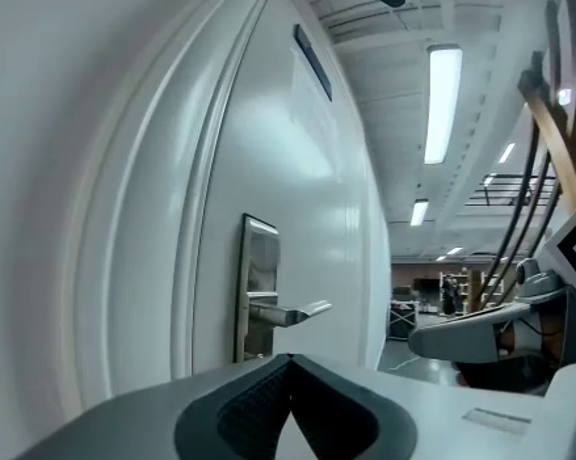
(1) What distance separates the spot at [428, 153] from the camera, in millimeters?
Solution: 1461 millimeters
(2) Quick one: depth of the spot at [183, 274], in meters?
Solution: 0.162 meters
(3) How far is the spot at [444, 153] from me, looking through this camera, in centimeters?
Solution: 139.9 centimeters
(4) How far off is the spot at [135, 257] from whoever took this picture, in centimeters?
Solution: 11.7 centimeters
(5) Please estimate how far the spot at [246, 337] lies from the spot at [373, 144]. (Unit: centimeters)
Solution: 219.1 centimeters
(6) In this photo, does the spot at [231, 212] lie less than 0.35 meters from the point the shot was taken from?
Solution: yes
